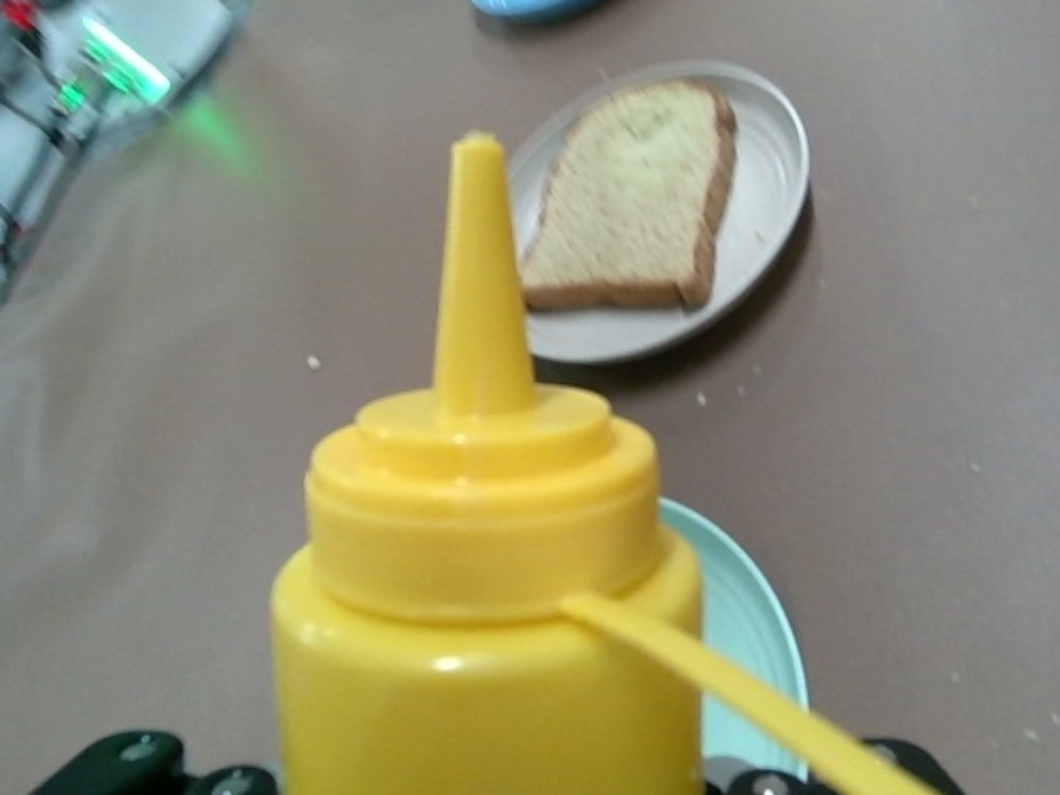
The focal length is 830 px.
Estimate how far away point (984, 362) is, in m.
0.342
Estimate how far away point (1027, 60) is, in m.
0.404
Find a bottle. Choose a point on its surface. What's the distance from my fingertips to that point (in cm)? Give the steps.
Where the fingertips would meet: at (535, 709), depth ≈ 16.4 cm
Bottle: at (479, 619), depth ≈ 8.3 cm
Forward = object depth - fingertip depth = 8.3 - 16.4 = -8.1 cm
Right of the fingertips ≈ 0.0 cm
Down from the fingertips ≈ -3.9 cm
Distance = √(forward² + right² + down²) = √((-8.1)² + 0.0² + (-3.9)²) = 9.0 cm
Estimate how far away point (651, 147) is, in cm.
46.4
